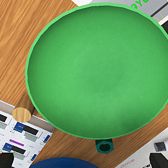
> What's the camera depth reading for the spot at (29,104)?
About 0.248 m.
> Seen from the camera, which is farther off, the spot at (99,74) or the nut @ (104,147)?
The nut @ (104,147), I'd say.
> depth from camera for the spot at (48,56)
It's roughly 0.227 m from the lens.
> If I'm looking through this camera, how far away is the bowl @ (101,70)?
Depth: 0.254 m.
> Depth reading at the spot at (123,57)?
Estimated at 0.244 m.
